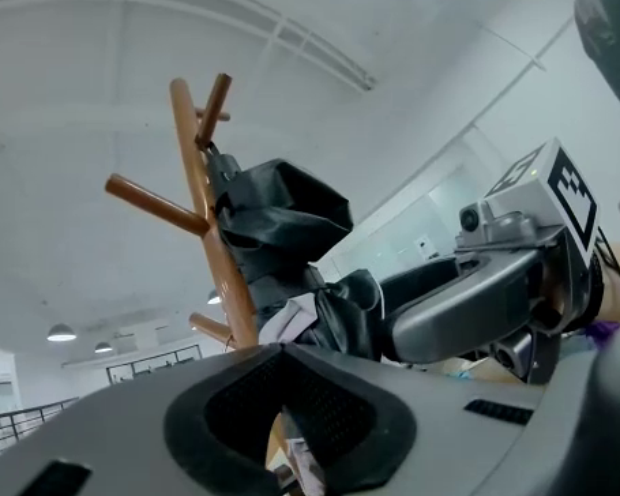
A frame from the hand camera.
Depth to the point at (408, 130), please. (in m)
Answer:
2.18 m
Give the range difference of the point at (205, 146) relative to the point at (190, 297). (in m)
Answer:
-5.05 m
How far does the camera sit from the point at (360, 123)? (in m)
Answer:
2.53 m
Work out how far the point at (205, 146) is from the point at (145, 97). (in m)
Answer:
2.25 m
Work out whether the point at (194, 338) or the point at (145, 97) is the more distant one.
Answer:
the point at (194, 338)
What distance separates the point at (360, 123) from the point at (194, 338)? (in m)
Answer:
7.35 m
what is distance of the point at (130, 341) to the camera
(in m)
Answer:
4.35 m
